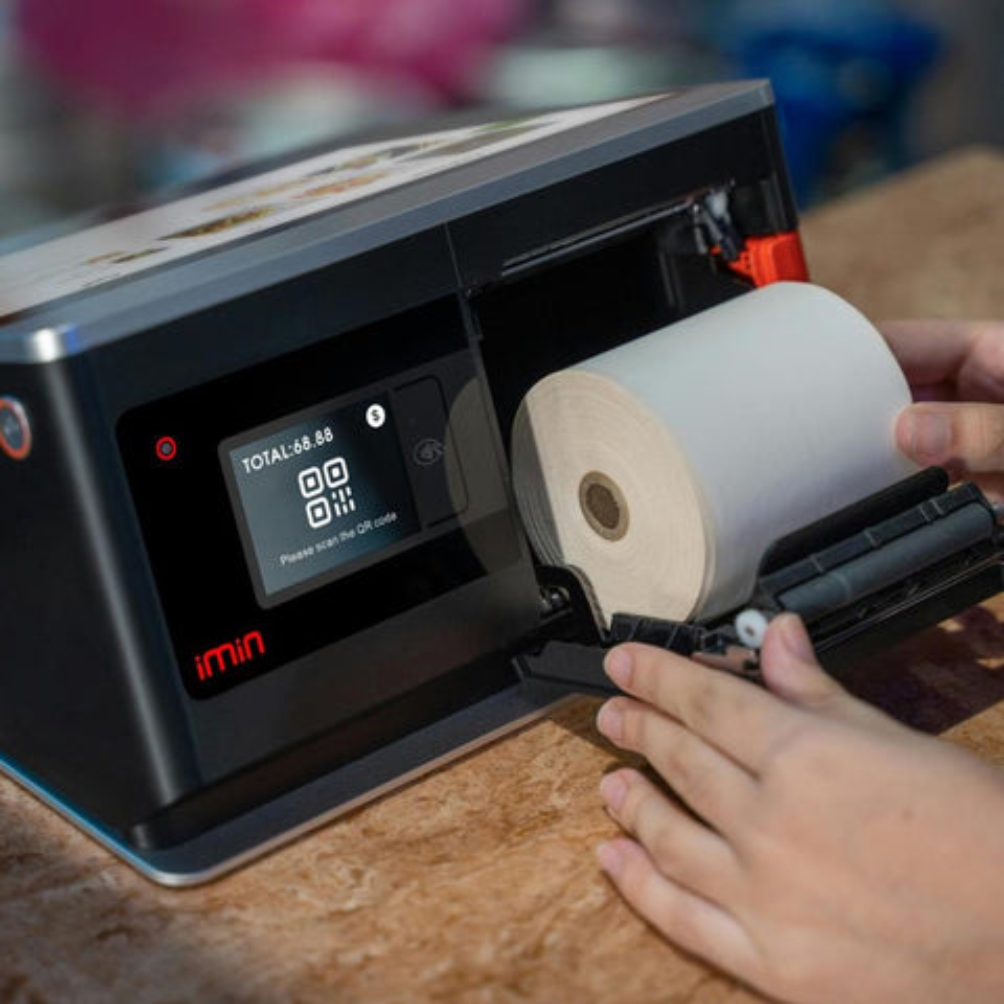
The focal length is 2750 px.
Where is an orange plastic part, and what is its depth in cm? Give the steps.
Location: (772, 260)
Edges: (728, 264), (804, 256)
Apparent size = √((804 − 728)² + (264 − 256)²) = 76 px
True size ≈ 2.4 cm
Distance from the camera = focal length × true size ÷ apparent size = 2750 × 2.4 ÷ 76 = 86.8 cm
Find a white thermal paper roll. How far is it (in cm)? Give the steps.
Location: (705, 446)
Edges: (530, 538), (890, 354)
Apparent size = √((890 − 530)² + (538 − 354)²) = 404 px
True size ≈ 11.5 cm
Distance from the camera = focal length × true size ÷ apparent size = 2750 × 11.5 ÷ 404 = 78.3 cm
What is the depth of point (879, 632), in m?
0.766
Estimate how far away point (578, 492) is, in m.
0.804
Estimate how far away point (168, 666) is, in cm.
73.5
